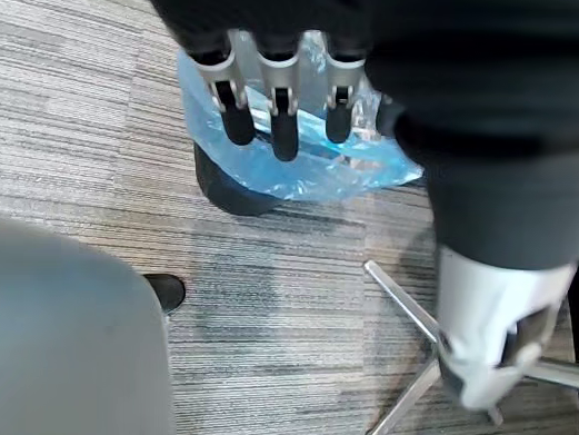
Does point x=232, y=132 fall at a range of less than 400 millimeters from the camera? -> Yes
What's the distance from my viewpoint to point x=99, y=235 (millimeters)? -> ~533 millimeters
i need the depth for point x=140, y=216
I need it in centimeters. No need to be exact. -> ~55 centimeters
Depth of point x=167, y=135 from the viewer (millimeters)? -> ~591 millimeters
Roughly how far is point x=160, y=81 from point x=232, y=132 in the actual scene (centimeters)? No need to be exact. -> ~52 centimeters
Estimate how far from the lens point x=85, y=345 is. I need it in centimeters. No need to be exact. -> ~11 centimeters
